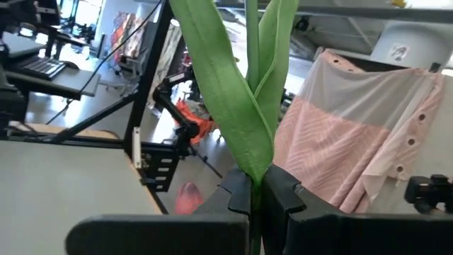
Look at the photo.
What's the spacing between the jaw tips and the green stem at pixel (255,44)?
0.056 metres
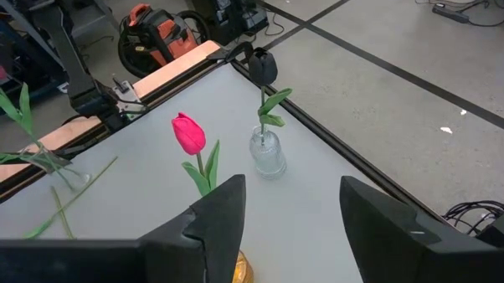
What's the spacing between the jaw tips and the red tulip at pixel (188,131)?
0.195 metres
